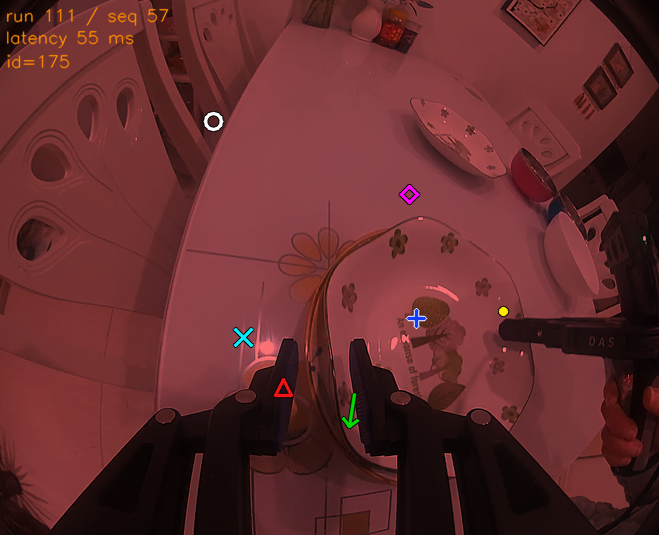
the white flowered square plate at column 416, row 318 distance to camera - 18.9 centimetres
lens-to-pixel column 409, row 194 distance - 28.3 centimetres
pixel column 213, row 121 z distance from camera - 44.1 centimetres
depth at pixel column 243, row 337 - 16.6 centimetres
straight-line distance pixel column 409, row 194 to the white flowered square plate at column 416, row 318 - 15.5 centimetres
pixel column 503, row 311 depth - 18.4 centimetres
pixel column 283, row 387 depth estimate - 8.3 centimetres
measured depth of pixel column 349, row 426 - 11.4 centimetres
